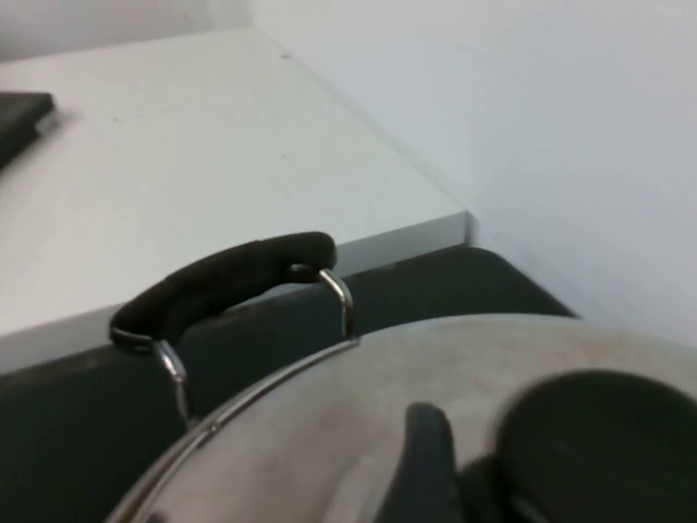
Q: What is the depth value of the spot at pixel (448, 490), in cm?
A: Approximately 9 cm.
